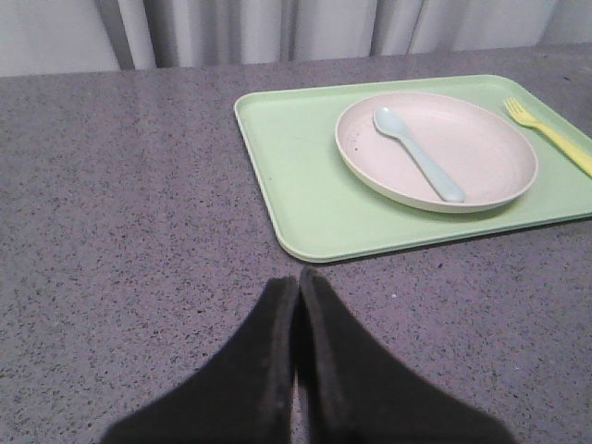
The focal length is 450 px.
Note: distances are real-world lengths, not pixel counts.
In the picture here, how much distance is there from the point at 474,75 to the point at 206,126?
0.390m

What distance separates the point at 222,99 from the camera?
554 millimetres

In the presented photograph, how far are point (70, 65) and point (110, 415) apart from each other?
460mm

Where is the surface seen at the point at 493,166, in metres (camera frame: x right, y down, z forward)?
(0.201, -0.035, 0.467)

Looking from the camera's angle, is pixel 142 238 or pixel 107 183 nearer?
pixel 142 238

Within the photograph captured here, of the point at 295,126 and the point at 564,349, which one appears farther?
the point at 295,126

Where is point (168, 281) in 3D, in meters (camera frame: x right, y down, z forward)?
(-0.096, 0.060, 0.343)

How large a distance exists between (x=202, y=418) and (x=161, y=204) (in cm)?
36.3

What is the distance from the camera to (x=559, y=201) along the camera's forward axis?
17.34 inches

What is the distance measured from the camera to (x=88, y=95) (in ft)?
1.769

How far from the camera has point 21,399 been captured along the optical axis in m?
0.271

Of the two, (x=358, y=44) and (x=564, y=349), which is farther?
(x=358, y=44)

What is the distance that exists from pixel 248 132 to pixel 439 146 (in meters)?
0.209

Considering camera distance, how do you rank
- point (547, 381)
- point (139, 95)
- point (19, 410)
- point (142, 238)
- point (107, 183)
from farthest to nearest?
point (139, 95), point (107, 183), point (142, 238), point (547, 381), point (19, 410)

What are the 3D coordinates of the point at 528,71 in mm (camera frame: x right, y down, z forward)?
(337, -189, 665)

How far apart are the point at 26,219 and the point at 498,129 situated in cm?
46.6

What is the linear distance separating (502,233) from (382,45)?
0.390 m

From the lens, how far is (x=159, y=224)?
38.8cm

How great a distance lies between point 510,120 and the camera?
0.552 m

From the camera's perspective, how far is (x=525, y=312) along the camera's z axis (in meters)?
0.343

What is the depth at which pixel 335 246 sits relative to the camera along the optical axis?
1.241ft

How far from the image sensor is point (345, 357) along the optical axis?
78mm

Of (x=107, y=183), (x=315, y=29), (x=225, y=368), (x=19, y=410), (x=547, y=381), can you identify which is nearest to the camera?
(x=225, y=368)
